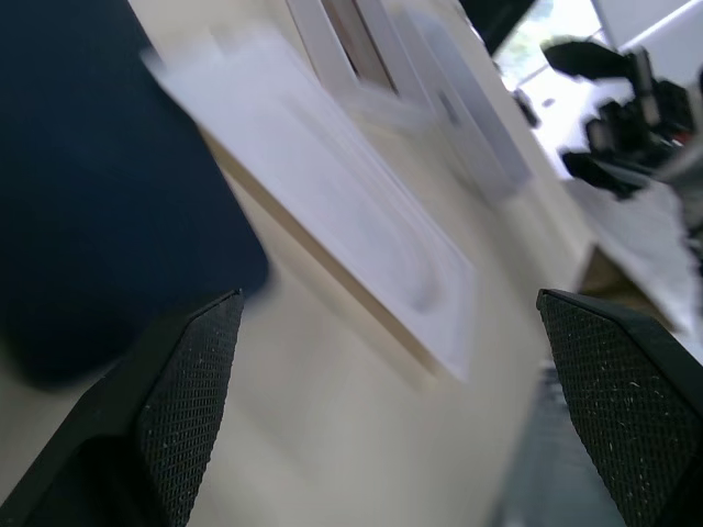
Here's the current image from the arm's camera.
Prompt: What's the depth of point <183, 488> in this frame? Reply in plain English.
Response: The image puts point <183, 488> at a depth of 69 mm.

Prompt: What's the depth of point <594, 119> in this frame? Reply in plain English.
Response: The image puts point <594, 119> at a depth of 315 mm.

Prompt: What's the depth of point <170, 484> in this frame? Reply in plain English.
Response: The image puts point <170, 484> at a depth of 64 mm.

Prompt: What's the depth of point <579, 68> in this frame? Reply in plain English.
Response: The image puts point <579, 68> at a depth of 293 mm.

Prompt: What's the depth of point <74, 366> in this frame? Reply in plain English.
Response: The image puts point <74, 366> at a depth of 94 mm.

